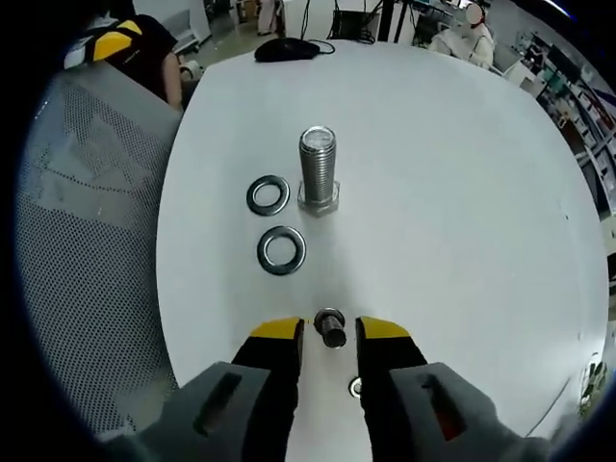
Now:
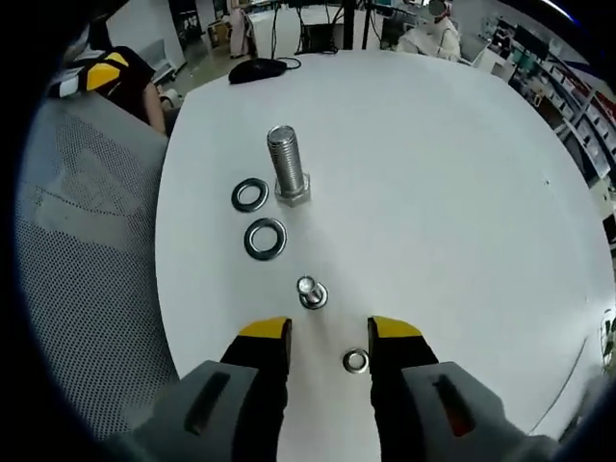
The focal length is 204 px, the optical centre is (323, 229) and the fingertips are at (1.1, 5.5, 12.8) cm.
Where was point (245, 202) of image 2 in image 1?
[262, 204]
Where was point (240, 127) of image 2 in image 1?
[262, 112]
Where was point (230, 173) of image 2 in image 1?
[247, 164]
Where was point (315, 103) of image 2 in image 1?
[348, 95]
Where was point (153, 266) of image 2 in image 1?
[153, 257]
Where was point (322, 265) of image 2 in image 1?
[343, 288]
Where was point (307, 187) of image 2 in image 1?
[336, 197]
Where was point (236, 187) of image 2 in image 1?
[252, 184]
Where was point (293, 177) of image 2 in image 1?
[323, 188]
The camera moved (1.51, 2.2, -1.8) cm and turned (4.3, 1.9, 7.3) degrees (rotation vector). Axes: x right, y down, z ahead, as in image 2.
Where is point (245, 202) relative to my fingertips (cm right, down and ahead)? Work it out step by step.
Same point in image 1: (262, 204)
Lens distortion: small
With the camera's turn undone = (262, 204) rotated by (-4.3, -1.9, -7.3) degrees = (253, 228)
Parallax in y = 228 - 202 = 26 px
Pixels from centre = 228 - 229 = -1 px
Depth = (focal length · move down - pixels from centre · move ahead) / parallax = (204 · 2.2 - (-1) · (-1.8)) / 26 = (448.8 - 1.8) / 26 = 447 / 26 = 17.2 cm
Right of the camera ≈ -6.9 cm
Down from the camera ≈ -2.4 cm
From the fingertips = (right, down, depth) - fingertips = (-6.9, -2.4, 17.2) - (1.1, 5.5, 12.8) = (-8.0, -7.9, 4.4) cm
Between the fingers? no
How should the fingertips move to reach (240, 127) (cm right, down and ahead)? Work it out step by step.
Same point in image 1: (262, 112)
Lens distortion: too large to triangulate
Depth ≈ 22.1 cm
Right of the camera ≈ -10.6 cm
Down from the camera ≈ -13.0 cm
From the fingertips = (right, down, depth) - fingertips = (-10.6, -13.0, 22.1) - (1.1, 5.5, 12.8) = (-11.7, -18.5, 9.3) cm
Between the fingers? no
